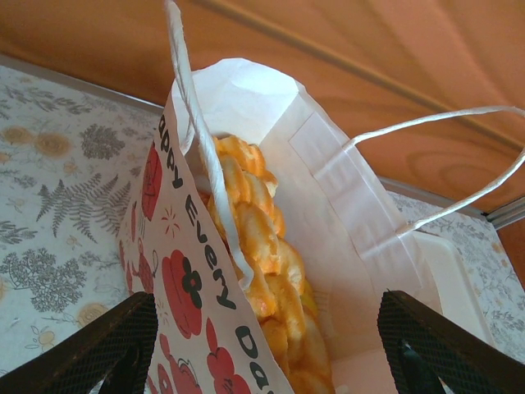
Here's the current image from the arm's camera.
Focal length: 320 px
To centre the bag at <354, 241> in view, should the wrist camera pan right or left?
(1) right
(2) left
1
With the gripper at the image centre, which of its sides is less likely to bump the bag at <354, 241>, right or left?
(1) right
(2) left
2
